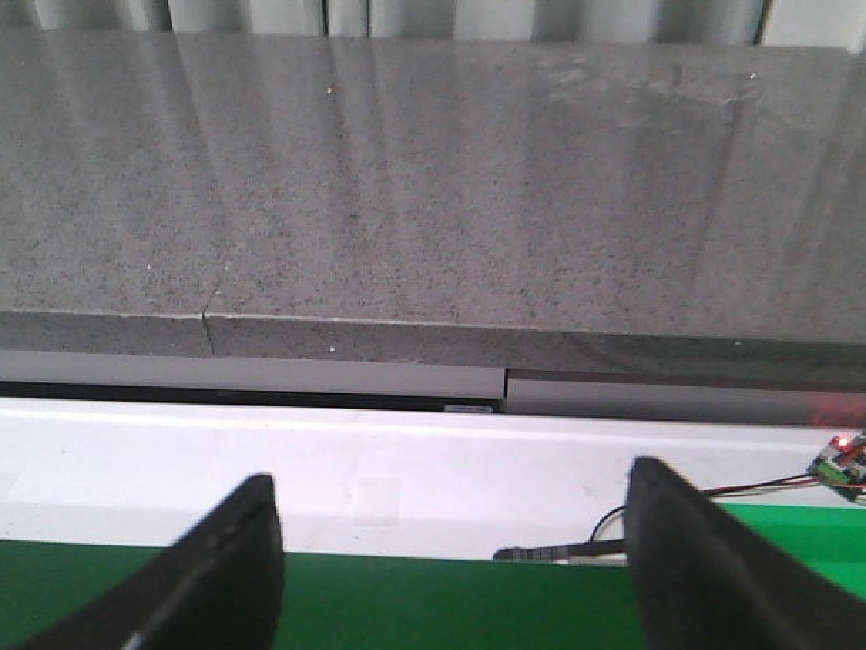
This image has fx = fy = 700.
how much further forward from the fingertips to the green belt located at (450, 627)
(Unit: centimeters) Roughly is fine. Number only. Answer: 18
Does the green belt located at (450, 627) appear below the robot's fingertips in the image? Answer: yes
